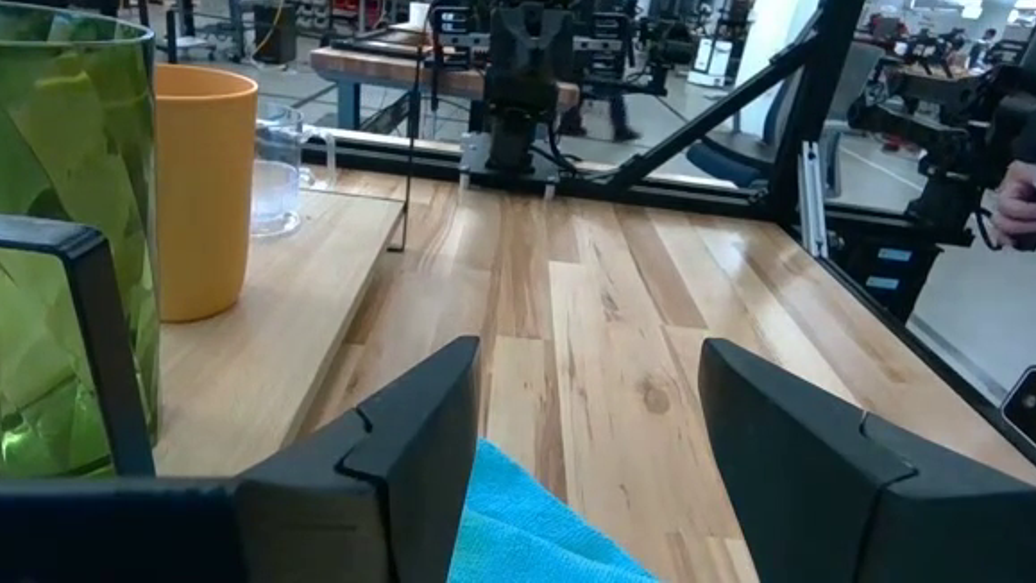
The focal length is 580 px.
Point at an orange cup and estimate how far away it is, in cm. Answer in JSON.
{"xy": [212, 186], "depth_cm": 28.2}
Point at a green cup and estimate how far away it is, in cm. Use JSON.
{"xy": [61, 61], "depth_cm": 16.0}
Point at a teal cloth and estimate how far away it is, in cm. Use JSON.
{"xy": [526, 540], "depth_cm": 24.4}
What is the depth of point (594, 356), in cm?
41.7
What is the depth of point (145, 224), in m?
0.20
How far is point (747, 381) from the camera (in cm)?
8.7
